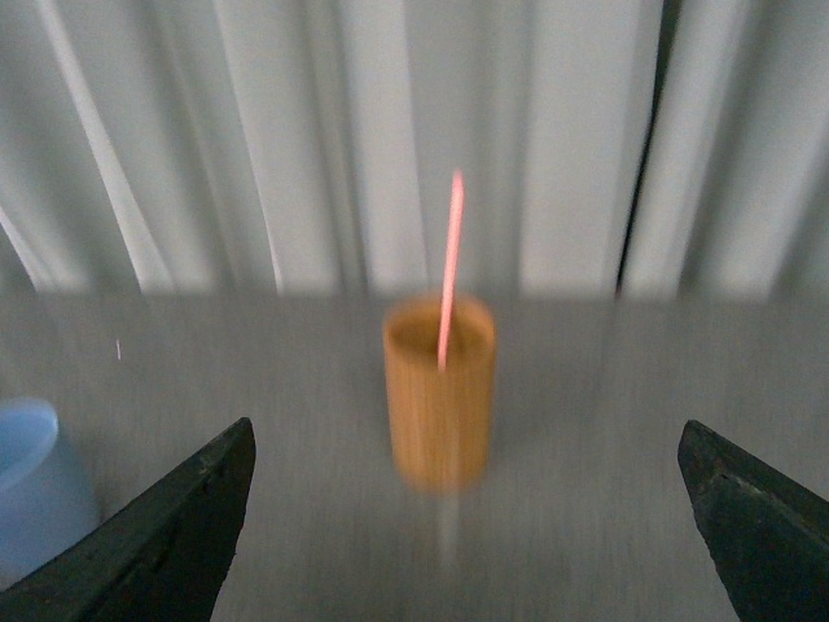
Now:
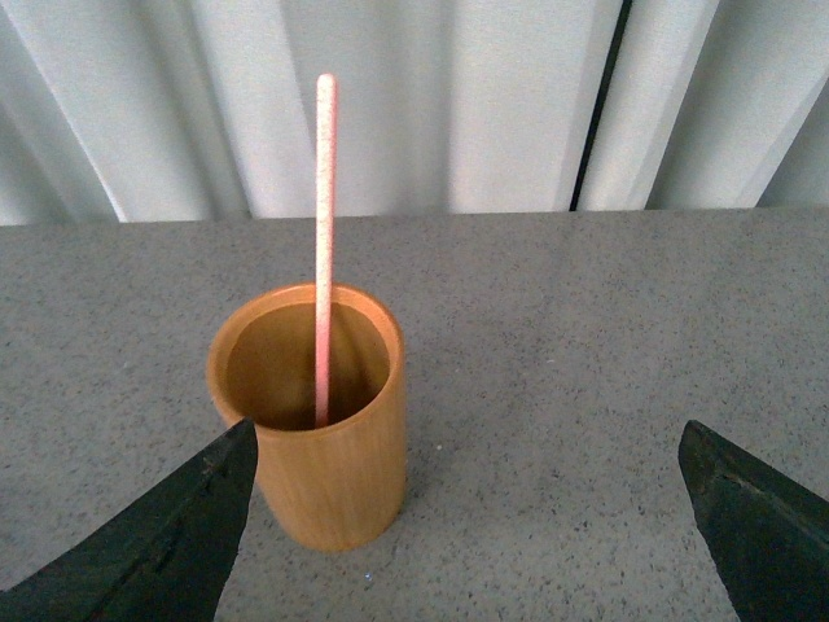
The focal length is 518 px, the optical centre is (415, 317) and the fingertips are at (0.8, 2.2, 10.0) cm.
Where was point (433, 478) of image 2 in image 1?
[507, 461]
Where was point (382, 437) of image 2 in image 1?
[477, 402]
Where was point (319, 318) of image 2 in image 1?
[442, 329]
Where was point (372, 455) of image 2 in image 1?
[469, 414]
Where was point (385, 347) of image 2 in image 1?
[485, 339]
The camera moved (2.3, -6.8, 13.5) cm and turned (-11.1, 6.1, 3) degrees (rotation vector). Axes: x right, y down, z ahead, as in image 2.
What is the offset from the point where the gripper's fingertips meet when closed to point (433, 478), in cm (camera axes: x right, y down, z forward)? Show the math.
Match in image 1: (507, 461)
Lens distortion: small
Corrected for the turn = (507, 461) rotated by (11.1, -6.1, -3) degrees = (453, 353)
Shift in y = 353 − 478 = -125 px
Pixels from centre = 353 − 317 = 36 px
Depth = (focal length × move down − pixels from centre × move ahead) / shift = (518 × (-6.8) − 36 × 13.5) / (-125) = (-3522.4 − 486) / (-125) = -4008.4 / (-125) = 32.1 cm
Right of the camera = (x − centre x) × depth / focal length = (433 − 415) × 32.1 / 518 = 1.1 cm
Down from the camera = (y − centre y) × depth / focal length = (478 − 317) × 32.1 / 518 = 10.0 cm
Offset = (right, down, depth) − fingertips = (1.1, 10.0, 32.1) − (0.8, 2.2, 10.0) = (0.3, 7.8, 22.1) cm
Between the fingers? no
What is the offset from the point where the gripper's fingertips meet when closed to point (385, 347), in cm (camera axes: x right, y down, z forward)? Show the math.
Match in image 1: (485, 339)
Lens distortion: small
Corrected for the turn = (485, 339) rotated by (11.1, -6.1, -3) degrees = (428, 236)
Shift in y = 236 − 347 = -111 px
Pixels from centre = 236 − 317 = -81 px
Depth = (focal length × move down − pixels from centre × move ahead) / shift = (518 × (-6.8) − (-81) × 13.5) / (-111) = (-3522.4 − (-1093.5)) / (-111) = -2428.9 / (-111) = 21.9 cm
Right of the camera = (x − centre x) × depth / focal length = (385 − 415) × 21.9 / 518 = -1.3 cm
Down from the camera = (y − centre y) × depth / focal length = (347 − 317) × 21.9 / 518 = 1.3 cm
Offset = (right, down, depth) − fingertips = (-1.3, 1.3, 21.9) − (0.8, 2.2, 10.0) = (-2.1, -0.9, 11.9) cm
Between the fingers? no
